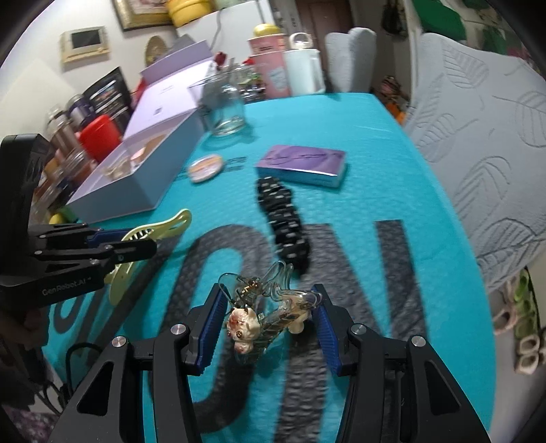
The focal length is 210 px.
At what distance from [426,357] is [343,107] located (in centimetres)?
37.6

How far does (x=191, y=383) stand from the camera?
0.104 m

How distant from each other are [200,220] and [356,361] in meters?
0.184

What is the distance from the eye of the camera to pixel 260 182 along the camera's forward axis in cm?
18.9

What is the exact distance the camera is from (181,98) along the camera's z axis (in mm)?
354

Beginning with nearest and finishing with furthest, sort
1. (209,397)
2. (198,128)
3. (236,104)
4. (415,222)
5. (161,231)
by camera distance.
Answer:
(209,397)
(415,222)
(161,231)
(236,104)
(198,128)

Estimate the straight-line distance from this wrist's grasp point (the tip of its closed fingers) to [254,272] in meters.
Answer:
0.027

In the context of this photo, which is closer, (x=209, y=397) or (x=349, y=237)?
(x=209, y=397)

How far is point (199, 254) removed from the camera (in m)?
0.175

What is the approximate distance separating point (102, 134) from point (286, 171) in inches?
18.47

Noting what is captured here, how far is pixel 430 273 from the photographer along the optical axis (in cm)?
11.3

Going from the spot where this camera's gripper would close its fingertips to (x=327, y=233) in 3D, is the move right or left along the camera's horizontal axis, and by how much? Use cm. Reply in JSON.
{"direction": "right", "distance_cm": 4.5}

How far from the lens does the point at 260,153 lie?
10.32 inches

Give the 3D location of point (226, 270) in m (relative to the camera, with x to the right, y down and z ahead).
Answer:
(-0.033, 0.029, 0.159)

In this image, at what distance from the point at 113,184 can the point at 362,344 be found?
29.4 centimetres

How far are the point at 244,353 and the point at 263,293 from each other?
34 mm

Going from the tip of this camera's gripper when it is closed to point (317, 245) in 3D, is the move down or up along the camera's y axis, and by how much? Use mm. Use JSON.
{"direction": "up", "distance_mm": 27}

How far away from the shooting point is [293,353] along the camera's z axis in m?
0.107

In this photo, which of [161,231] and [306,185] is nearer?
[161,231]

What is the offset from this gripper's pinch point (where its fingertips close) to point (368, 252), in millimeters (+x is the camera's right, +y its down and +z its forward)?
(70, -22, 10)

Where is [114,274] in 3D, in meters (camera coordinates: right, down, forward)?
(-0.129, 0.035, 0.139)

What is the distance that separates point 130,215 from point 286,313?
0.262 metres

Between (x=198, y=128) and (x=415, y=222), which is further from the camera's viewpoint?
(x=198, y=128)

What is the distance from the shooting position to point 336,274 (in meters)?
0.135

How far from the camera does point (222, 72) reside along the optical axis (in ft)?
1.692

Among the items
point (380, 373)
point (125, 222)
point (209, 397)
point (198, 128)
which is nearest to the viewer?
point (380, 373)

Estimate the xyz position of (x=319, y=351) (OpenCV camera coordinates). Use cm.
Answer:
(2.9, 6.8, 10.5)
